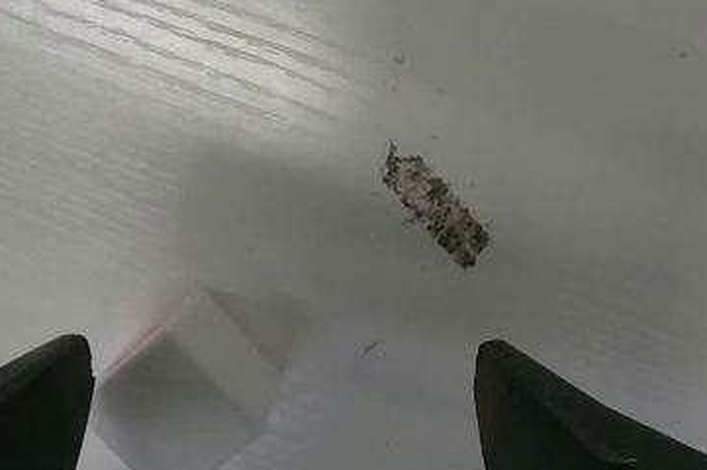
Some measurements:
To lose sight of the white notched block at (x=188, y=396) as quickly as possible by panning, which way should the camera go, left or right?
Right
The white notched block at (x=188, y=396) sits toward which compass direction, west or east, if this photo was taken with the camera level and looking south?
East
